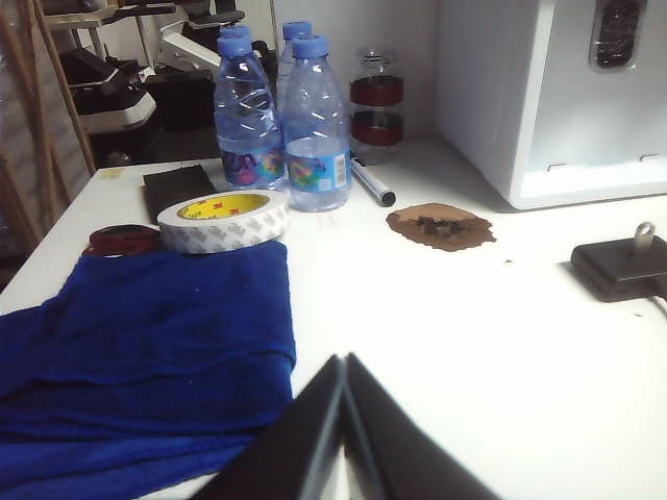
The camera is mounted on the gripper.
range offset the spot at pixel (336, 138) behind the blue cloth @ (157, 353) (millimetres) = 149
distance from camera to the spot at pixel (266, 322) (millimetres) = 320
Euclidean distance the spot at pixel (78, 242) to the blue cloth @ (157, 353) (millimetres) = 225
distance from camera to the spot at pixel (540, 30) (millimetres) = 365
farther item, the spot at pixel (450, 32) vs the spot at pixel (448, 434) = spot at pixel (450, 32)
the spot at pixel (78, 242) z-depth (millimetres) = 465
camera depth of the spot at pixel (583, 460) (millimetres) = 246
